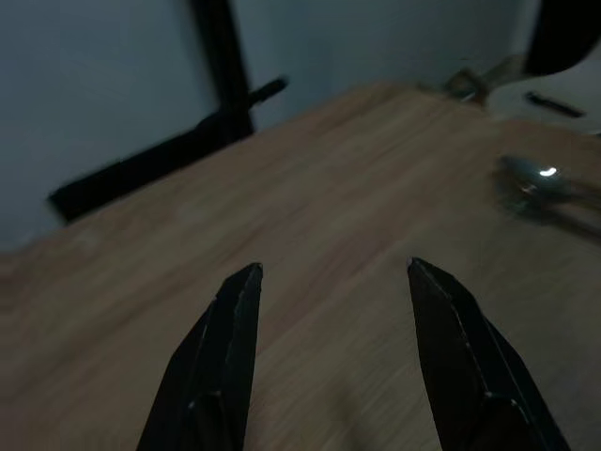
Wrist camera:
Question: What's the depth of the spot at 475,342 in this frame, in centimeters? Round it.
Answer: about 7 cm

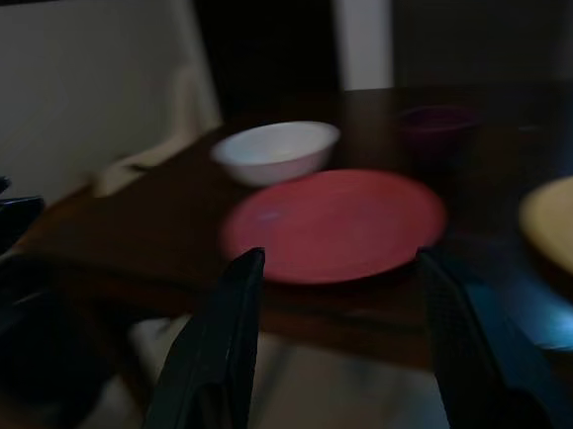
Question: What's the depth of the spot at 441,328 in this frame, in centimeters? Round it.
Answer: about 9 cm

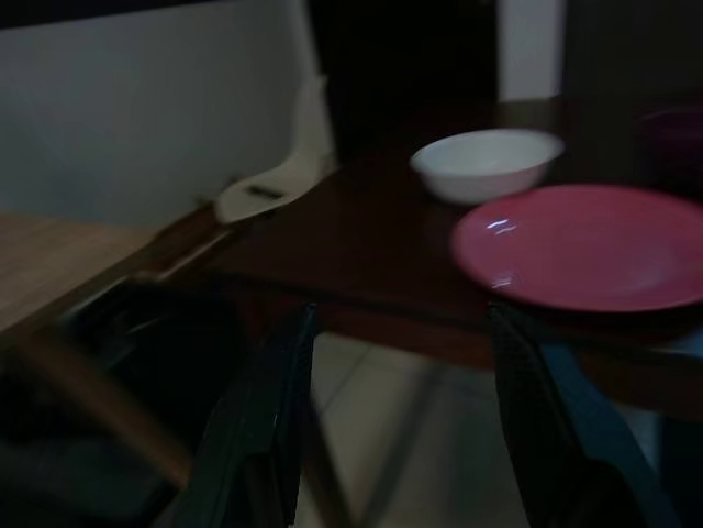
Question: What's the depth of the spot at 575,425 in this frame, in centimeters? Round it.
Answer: about 7 cm

